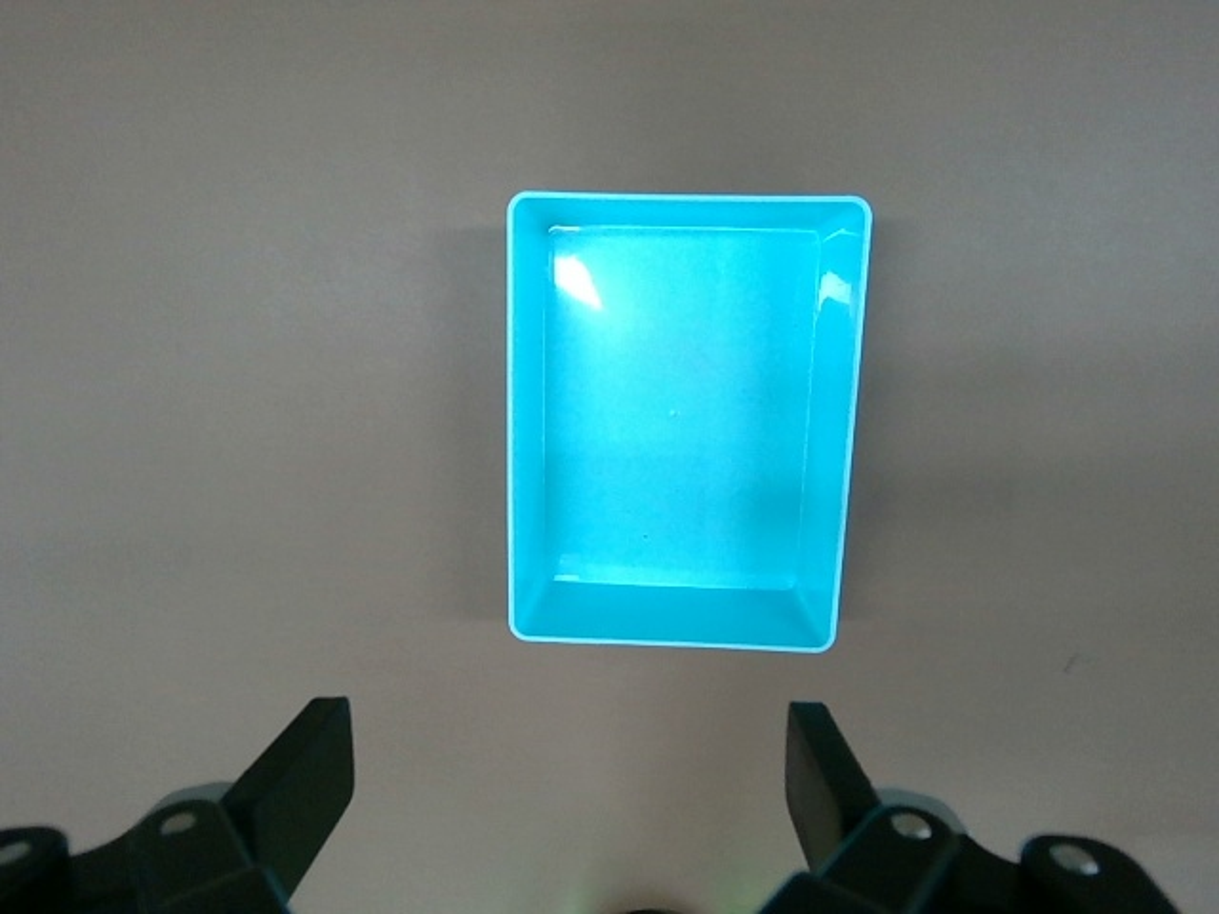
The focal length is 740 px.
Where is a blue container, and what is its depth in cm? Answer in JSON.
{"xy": [688, 328], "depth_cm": 60.2}
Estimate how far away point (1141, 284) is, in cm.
57.8
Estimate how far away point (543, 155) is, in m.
0.580
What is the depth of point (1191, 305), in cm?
57.9
